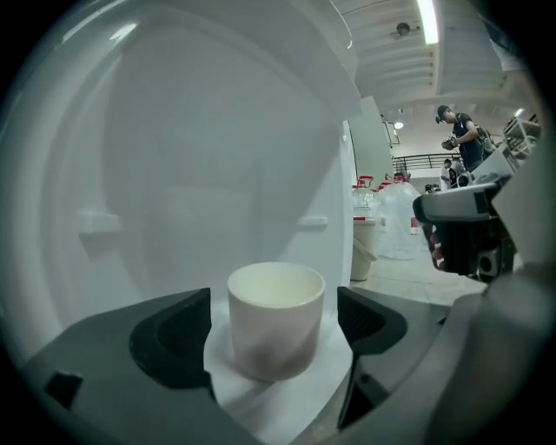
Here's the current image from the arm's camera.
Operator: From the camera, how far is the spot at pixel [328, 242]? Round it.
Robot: 0.18 m
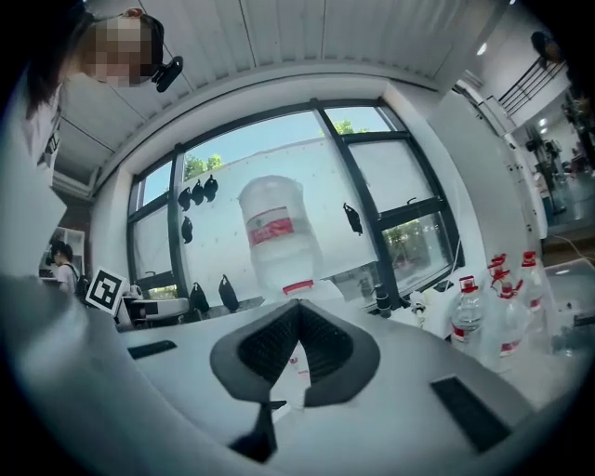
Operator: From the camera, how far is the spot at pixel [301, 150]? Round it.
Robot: 1.24 m
